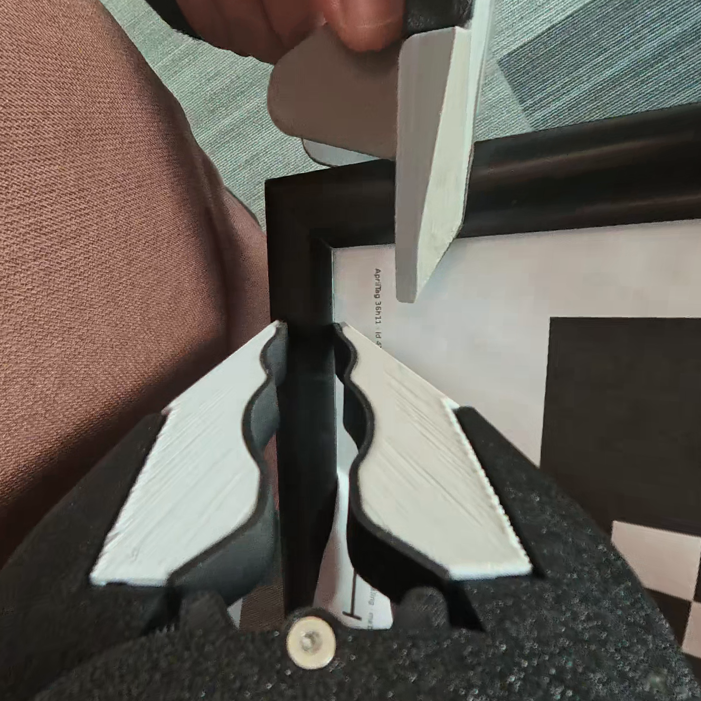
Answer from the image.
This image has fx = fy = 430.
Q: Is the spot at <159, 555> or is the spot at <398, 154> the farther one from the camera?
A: spot at <398, 154>
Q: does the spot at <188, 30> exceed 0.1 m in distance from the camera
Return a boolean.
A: True
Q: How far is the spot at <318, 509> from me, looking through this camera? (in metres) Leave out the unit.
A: 0.149
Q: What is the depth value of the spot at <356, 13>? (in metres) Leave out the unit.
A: 0.108
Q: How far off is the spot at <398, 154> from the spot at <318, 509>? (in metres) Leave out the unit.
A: 0.116
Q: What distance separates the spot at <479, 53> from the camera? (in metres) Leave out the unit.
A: 0.113
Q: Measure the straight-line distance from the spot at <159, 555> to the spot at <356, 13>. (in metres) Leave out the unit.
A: 0.126
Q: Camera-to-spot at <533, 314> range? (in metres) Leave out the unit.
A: 0.129
